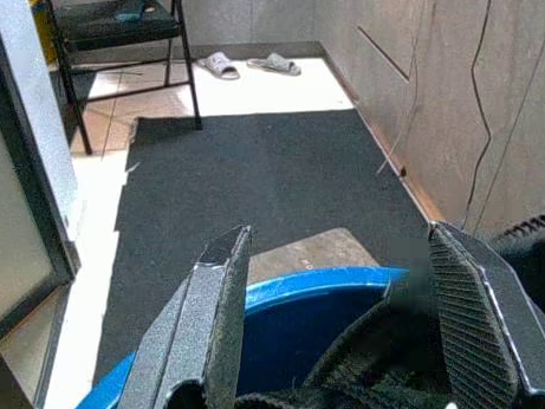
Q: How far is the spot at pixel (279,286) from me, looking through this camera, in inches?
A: Maybe 9.7 in.
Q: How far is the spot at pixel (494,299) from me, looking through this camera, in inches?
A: Maybe 3.1 in.
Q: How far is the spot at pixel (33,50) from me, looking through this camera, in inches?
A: Maybe 38.3 in.
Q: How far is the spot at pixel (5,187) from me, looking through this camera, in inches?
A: Maybe 35.1 in.
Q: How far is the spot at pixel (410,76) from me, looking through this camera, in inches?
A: Maybe 51.7 in.
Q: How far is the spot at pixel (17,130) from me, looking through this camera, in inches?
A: Maybe 35.2 in.
